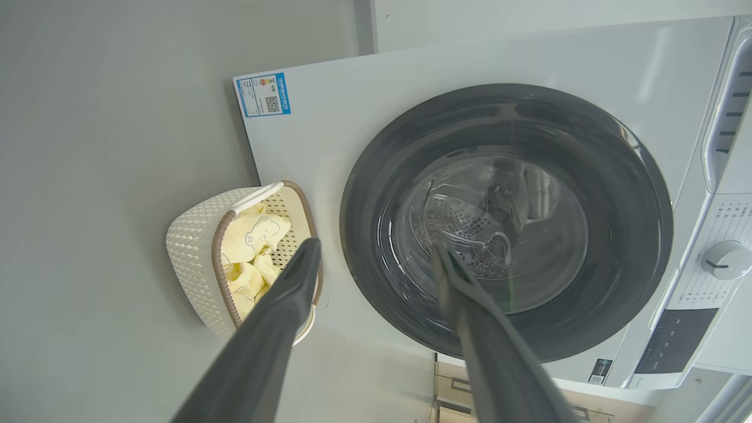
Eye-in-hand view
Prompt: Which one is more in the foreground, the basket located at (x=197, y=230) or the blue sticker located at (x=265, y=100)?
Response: the basket

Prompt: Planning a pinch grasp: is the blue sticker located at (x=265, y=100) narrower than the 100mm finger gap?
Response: yes

